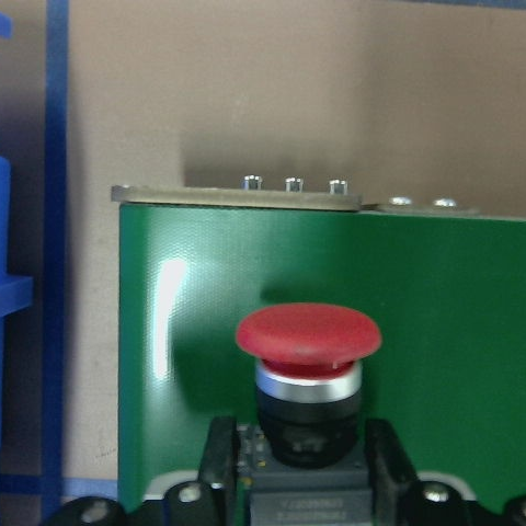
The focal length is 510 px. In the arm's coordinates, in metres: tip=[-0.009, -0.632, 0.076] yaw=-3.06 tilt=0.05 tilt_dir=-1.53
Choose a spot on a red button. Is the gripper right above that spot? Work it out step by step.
Red button: at (324, 336)
Where the gripper would land: (307, 447)
Offset right in the picture ≈ 0.004 m
Offset up in the picture ≈ 0.040 m
Picture right, in the arm's axes = (cos(yaw), sin(yaw)) = (cos(-3.06), sin(-3.06)) = (-0.997, -0.082)
Picture up, in the arm's axes = (-sin(yaw), cos(yaw)) = (0.082, -0.997)
Move = offset right × picture right + offset up × picture up = 0.004 × (-0.997, -0.082) + 0.040 × (0.082, -0.997) = (-0.001, -0.040) m
Goal = tip + move = (-0.009, -0.632) + (-0.001, -0.040) = (-0.010, -0.672) m
Length of the move = √((-0.001)² + (-0.040)²) = 0.040 m
Lined up (within 0.02 m)? 0.040 ≥ 0.02, so no
